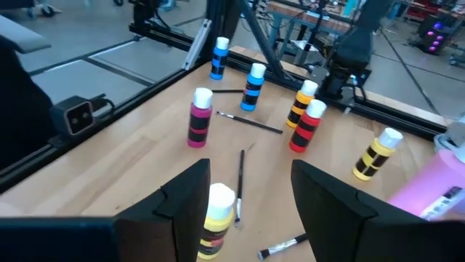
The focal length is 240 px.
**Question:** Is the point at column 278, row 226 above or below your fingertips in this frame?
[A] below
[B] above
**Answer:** A

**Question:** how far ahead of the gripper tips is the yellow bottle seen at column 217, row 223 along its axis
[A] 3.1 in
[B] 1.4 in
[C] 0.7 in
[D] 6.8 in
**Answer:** A

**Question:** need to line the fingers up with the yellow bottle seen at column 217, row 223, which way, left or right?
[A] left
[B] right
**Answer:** A

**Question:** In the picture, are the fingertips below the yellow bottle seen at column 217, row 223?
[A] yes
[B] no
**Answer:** B

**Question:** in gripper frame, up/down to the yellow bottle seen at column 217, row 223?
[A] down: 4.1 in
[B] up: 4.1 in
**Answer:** A

